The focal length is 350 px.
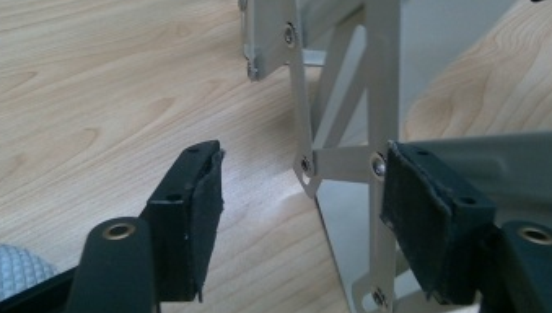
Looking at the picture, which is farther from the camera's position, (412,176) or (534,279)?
(412,176)

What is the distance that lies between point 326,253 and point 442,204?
12.9 centimetres

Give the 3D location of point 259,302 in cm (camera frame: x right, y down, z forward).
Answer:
(-0.8, 7.3, 17.8)

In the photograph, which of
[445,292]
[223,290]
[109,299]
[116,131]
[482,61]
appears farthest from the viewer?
[482,61]

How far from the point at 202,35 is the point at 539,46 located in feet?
1.005

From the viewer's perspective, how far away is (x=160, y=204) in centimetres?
7.3

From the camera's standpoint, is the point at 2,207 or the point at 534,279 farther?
the point at 2,207

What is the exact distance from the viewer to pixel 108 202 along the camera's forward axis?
0.629 ft

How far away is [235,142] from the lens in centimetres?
22.4

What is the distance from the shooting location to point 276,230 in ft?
0.650

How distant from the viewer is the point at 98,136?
0.695 feet

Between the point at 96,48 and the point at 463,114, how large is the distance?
273 millimetres

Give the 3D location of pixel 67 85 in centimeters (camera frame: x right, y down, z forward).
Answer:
(-13.7, -4.7, 22.7)

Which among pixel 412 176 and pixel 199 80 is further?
pixel 199 80

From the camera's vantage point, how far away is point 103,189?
0.195 m

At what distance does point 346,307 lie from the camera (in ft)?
0.600

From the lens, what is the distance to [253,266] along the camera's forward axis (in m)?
0.186

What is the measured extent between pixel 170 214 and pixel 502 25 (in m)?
0.380

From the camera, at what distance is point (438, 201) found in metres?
0.075

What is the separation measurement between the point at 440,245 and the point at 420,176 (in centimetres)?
1.6

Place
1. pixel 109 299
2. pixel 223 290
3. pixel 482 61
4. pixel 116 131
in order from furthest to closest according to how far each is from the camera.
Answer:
1. pixel 482 61
2. pixel 116 131
3. pixel 223 290
4. pixel 109 299

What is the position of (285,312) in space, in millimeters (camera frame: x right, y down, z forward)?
(5, 77, 177)
